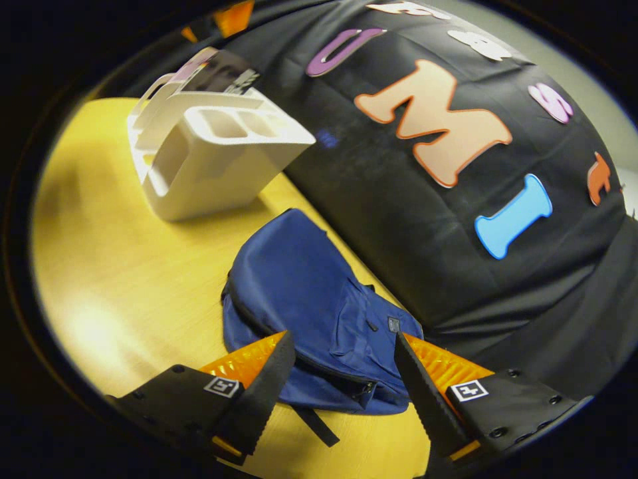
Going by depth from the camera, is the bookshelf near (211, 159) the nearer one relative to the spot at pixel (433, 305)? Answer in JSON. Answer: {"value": true}
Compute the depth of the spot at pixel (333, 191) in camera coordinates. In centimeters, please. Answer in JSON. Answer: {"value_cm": 55.2}
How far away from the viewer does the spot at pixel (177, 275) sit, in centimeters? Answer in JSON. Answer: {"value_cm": 20.5}
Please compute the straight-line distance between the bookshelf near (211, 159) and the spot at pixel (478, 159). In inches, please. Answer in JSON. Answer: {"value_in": 22.0}
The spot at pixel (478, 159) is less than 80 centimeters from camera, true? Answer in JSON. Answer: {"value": true}
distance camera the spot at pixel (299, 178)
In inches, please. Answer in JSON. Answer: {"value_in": 22.7}
